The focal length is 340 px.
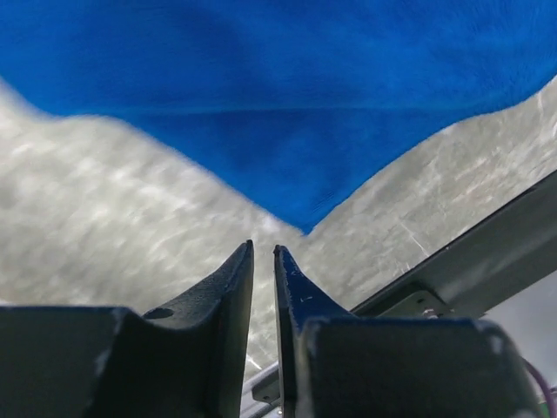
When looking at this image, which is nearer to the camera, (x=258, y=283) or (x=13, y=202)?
(x=13, y=202)

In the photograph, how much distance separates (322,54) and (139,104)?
80 millimetres

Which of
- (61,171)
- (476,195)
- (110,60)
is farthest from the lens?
(476,195)

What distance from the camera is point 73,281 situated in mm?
205

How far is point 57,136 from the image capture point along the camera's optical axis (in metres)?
0.150

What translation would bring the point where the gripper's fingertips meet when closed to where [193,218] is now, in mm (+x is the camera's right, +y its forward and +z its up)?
(-41, 43, 14)

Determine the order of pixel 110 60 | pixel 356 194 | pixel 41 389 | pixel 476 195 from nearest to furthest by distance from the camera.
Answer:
pixel 41 389 < pixel 110 60 < pixel 356 194 < pixel 476 195

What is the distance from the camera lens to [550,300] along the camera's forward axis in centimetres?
33.9

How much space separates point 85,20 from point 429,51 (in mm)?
141

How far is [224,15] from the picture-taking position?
12.7 centimetres

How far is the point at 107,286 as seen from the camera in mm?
213

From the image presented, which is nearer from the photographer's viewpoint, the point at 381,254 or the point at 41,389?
the point at 41,389

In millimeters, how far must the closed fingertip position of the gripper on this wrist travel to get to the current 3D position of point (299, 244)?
77

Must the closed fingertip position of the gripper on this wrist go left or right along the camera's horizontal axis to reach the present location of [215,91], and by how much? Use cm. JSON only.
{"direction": "left", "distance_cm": 2.1}

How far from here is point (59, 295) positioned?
0.690ft

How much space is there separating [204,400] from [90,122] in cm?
13.1

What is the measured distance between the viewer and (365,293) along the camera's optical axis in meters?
0.275

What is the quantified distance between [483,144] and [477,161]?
12mm

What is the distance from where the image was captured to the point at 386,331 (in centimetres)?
3.3

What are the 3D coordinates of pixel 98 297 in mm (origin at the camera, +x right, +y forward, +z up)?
(-115, 218, -55)

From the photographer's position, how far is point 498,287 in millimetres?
300

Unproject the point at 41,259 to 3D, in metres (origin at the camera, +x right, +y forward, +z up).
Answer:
(-0.133, 0.190, -0.027)

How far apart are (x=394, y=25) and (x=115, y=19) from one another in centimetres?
11.1

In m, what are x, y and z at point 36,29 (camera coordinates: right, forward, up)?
(-0.086, 0.121, 0.065)

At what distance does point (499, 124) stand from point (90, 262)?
251 mm

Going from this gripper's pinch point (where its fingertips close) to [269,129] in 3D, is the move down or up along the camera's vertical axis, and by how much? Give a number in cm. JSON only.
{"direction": "up", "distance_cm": 5.7}

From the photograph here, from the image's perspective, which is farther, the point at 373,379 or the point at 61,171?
the point at 61,171
